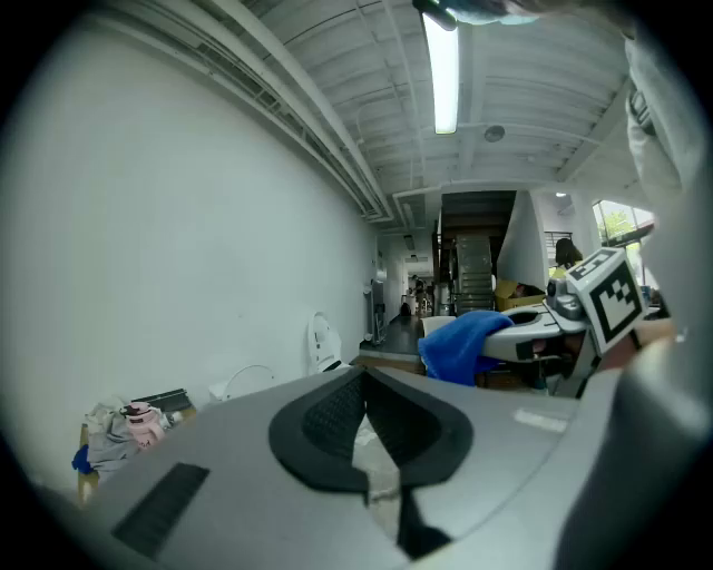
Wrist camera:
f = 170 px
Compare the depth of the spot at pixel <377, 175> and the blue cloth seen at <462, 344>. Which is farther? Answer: The spot at pixel <377, 175>.
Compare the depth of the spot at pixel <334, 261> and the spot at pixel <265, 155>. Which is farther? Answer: The spot at pixel <334, 261>.
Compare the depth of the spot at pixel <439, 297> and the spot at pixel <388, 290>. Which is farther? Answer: The spot at pixel <388, 290>.
